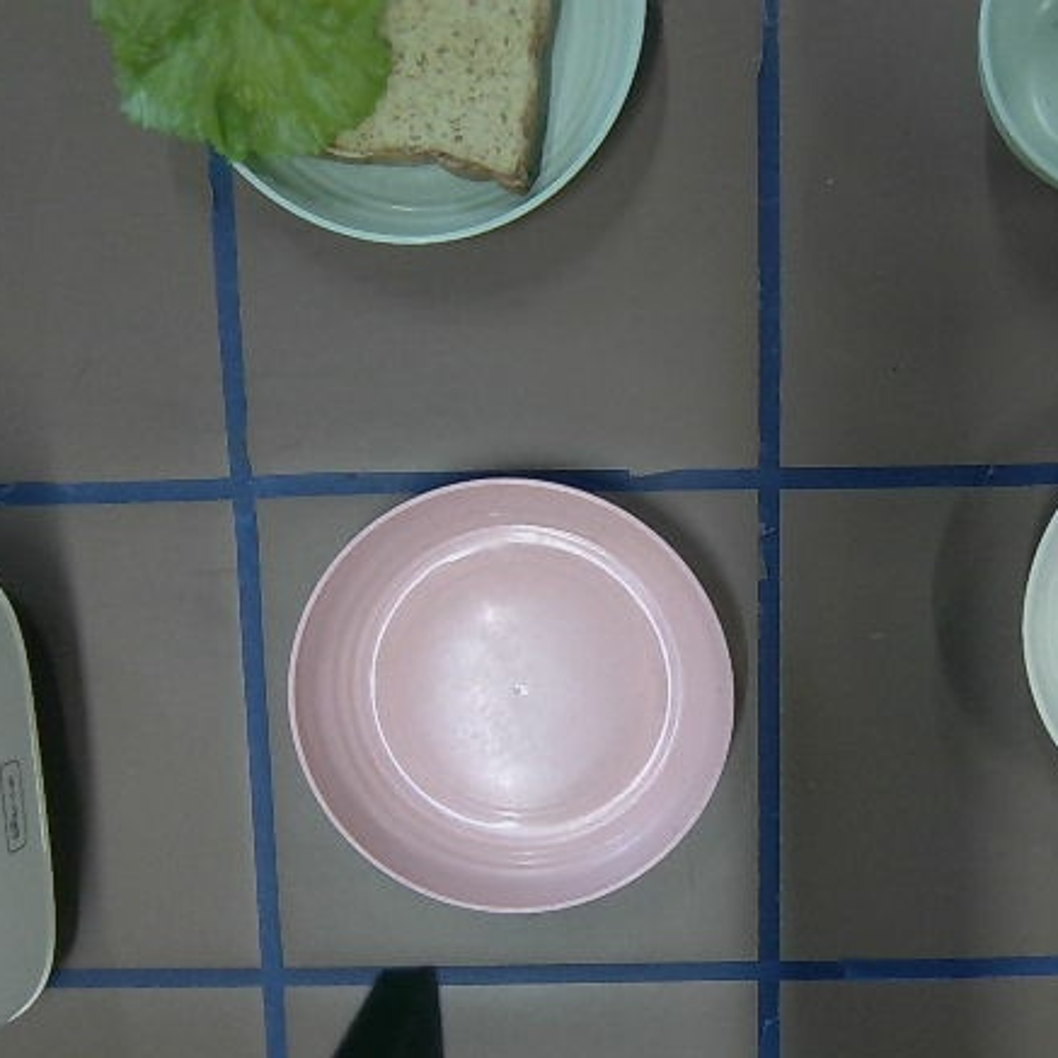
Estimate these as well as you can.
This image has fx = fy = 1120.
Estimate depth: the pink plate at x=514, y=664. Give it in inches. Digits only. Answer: 20.9
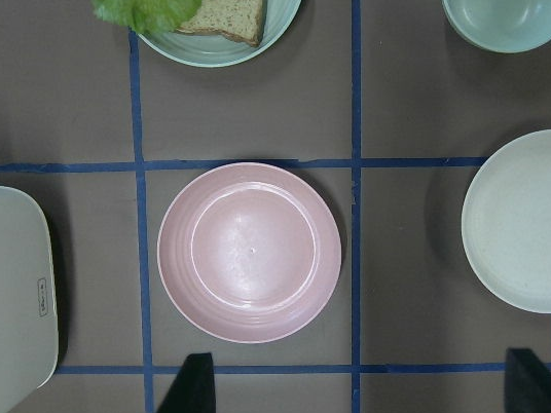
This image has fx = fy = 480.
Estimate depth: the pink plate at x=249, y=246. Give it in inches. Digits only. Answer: 21.5
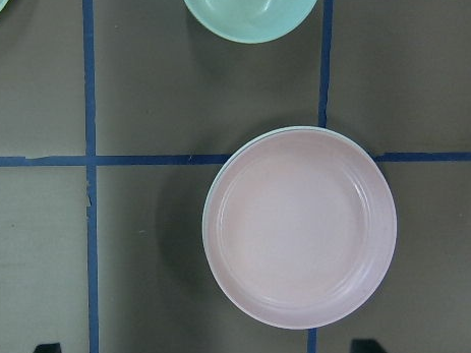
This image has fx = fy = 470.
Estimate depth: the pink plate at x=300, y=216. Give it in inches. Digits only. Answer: 19.8
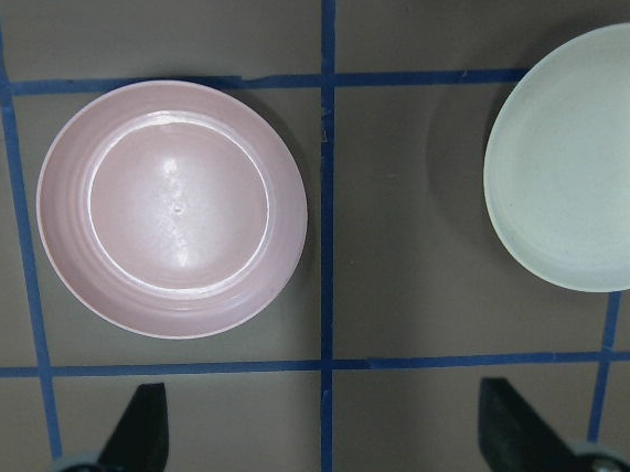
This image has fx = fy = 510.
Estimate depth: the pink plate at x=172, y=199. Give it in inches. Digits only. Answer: 15.4
